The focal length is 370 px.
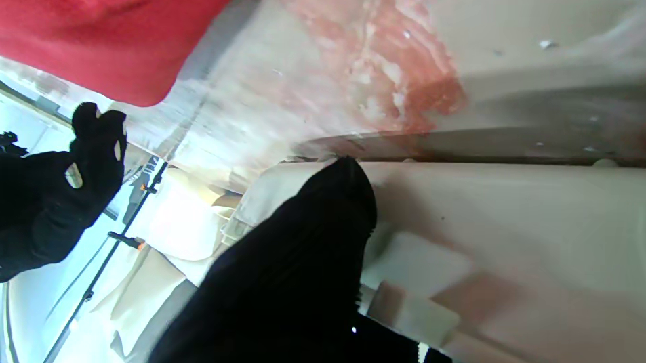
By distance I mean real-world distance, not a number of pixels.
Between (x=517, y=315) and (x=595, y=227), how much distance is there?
2.7 centimetres

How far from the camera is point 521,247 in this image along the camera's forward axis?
90 mm

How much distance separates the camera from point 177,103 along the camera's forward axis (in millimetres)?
278

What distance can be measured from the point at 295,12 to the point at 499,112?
6.9cm

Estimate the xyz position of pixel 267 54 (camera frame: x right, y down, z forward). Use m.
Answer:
(-0.021, -0.048, 0.149)

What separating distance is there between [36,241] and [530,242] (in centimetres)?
24.1

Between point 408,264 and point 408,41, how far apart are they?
66 millimetres

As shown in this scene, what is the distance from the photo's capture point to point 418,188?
12.2 cm

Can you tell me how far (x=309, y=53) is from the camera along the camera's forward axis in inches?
5.29

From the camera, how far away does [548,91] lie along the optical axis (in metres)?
0.10

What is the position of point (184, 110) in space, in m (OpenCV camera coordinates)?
(-0.101, -0.052, 0.286)

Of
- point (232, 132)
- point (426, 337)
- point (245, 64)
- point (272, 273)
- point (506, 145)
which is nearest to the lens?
point (272, 273)

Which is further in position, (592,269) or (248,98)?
(248,98)

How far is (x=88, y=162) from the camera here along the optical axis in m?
0.22

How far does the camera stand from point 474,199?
0.344ft

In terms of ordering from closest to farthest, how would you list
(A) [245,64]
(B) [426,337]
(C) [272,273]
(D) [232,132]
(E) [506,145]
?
(C) [272,273] < (B) [426,337] < (E) [506,145] < (A) [245,64] < (D) [232,132]

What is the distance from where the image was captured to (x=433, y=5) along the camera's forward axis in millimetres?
90

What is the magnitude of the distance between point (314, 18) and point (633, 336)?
0.11 meters

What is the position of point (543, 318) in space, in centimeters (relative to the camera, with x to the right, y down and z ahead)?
(5.1, 3.2, 8.0)

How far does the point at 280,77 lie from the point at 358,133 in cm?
4.2

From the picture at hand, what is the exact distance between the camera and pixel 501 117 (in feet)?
0.37

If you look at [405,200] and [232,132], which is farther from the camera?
[232,132]

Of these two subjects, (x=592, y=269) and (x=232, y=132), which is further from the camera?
(x=232, y=132)
